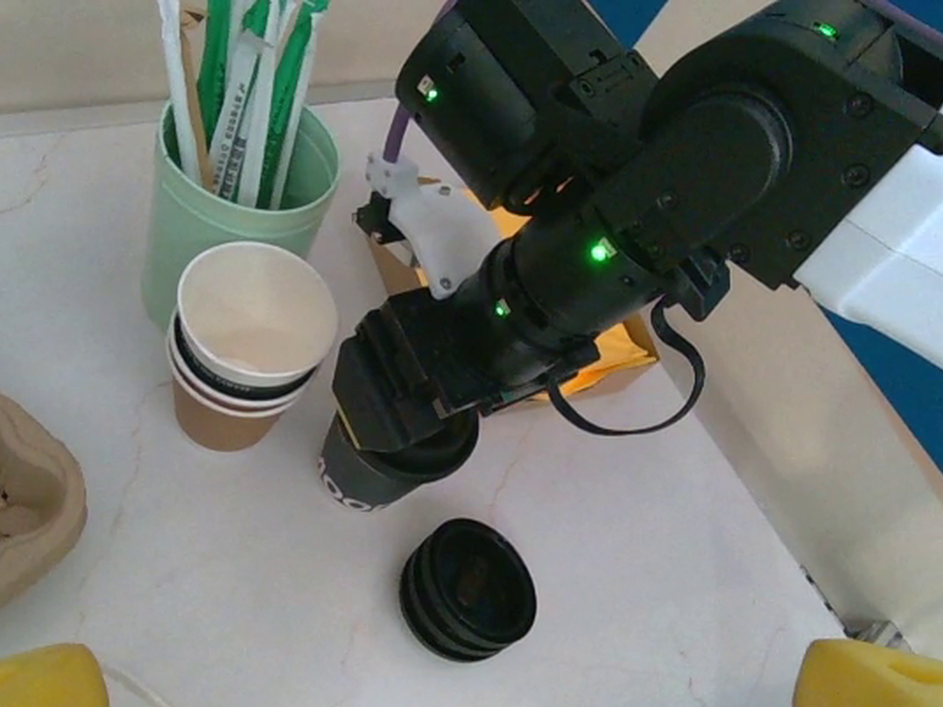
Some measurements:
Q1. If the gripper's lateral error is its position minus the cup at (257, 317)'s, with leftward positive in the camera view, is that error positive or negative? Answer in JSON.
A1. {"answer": "negative"}

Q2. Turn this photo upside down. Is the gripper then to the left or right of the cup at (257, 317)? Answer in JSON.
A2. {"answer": "left"}

